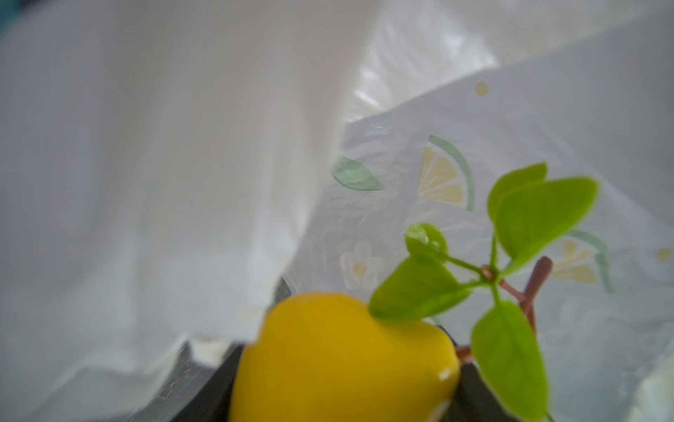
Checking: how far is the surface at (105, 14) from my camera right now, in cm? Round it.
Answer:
around 16 centimeters
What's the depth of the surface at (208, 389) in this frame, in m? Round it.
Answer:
around 0.06 meters
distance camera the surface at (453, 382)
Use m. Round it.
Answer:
around 0.07 meters
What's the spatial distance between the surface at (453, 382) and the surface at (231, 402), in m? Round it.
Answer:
around 0.06 meters
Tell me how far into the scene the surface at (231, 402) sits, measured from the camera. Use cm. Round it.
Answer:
around 7 centimeters
